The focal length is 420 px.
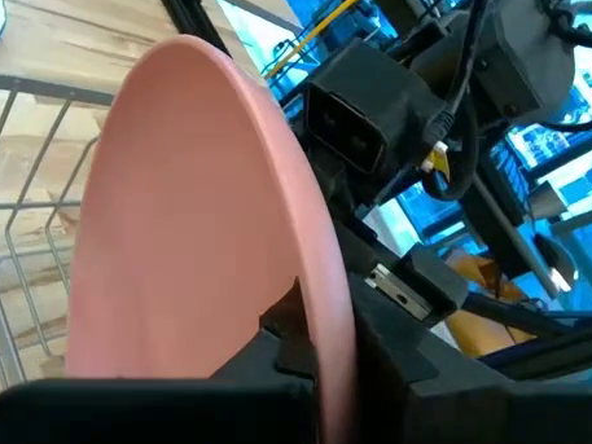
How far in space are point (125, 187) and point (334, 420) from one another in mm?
150

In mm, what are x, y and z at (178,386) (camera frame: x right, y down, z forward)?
(-10, 14, 34)

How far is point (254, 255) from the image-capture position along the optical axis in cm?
13.4

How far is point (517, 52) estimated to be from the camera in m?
0.216

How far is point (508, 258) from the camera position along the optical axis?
3.062 feet

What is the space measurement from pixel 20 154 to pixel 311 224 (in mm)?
369

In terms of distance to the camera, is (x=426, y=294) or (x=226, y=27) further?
(x=226, y=27)

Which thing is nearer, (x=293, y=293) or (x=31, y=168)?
(x=293, y=293)

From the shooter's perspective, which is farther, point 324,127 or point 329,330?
point 324,127

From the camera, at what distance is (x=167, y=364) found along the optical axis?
17.1 centimetres

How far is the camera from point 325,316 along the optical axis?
72 millimetres

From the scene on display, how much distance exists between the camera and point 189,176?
155 millimetres

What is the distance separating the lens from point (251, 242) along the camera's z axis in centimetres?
13.5

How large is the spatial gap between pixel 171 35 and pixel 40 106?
12.35 inches

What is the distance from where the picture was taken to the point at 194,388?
34 mm

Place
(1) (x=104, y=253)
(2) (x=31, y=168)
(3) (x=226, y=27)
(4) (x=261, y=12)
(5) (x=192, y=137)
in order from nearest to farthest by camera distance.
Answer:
(5) (x=192, y=137) → (1) (x=104, y=253) → (2) (x=31, y=168) → (3) (x=226, y=27) → (4) (x=261, y=12)

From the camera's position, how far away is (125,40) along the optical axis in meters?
0.551

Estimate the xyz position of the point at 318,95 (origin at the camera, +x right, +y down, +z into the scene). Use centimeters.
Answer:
(1.0, -6.0, 19.8)

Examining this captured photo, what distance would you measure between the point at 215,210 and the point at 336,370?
9.0 centimetres

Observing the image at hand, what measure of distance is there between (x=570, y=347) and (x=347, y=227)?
34.4 cm

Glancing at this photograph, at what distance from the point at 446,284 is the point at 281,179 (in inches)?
7.04

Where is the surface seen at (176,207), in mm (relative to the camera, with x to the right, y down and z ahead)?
(-47, -6, 165)

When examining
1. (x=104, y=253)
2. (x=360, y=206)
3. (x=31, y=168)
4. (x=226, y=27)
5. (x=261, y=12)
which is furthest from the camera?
(x=261, y=12)
